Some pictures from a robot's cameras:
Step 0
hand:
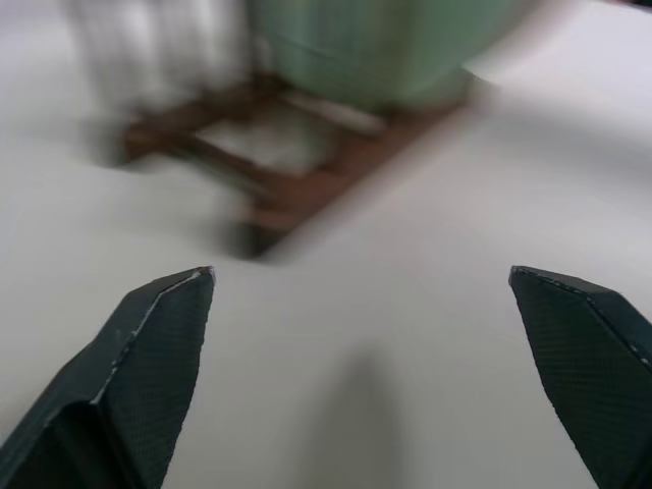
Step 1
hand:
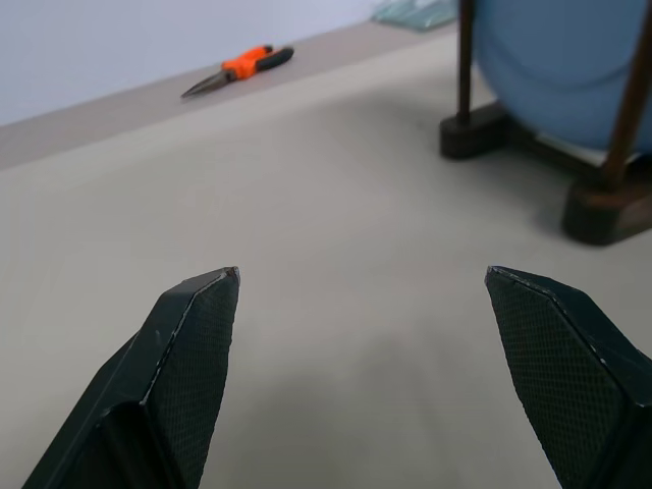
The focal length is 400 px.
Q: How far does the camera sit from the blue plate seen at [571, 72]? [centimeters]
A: 16.0
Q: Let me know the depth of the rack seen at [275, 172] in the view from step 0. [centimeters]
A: 18.2
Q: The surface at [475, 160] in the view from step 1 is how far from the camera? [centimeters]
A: 23.2
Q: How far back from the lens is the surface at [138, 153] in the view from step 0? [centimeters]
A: 21.1
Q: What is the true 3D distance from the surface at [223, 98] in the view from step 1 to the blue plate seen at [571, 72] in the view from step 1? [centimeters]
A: 35.3
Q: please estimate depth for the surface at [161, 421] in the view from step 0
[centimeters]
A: 7.0
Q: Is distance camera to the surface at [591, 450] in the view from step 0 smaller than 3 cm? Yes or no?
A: no
